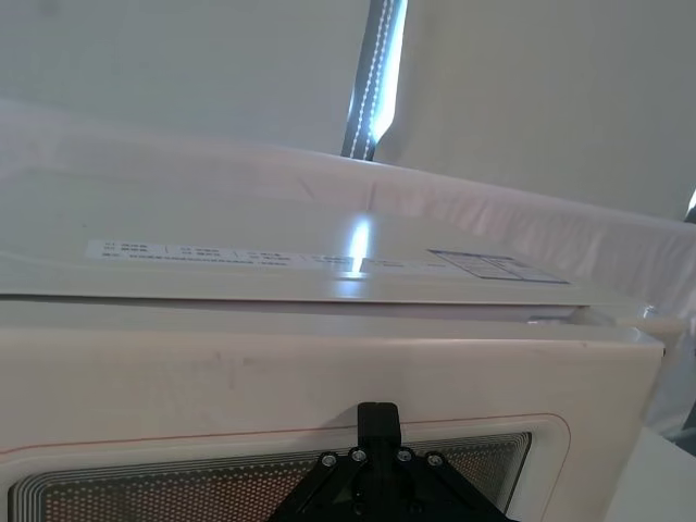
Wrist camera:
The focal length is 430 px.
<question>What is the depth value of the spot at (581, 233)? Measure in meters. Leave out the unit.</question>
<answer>0.786</answer>
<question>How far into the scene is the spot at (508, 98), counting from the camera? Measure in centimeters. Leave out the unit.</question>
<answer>85.0</answer>
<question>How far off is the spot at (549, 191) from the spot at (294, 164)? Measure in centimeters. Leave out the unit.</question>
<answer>69.1</answer>
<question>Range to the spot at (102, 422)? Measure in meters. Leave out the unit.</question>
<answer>0.152</answer>
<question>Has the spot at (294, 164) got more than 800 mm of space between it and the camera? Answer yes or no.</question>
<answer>no</answer>
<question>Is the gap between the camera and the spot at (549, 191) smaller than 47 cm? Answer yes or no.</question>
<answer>no</answer>
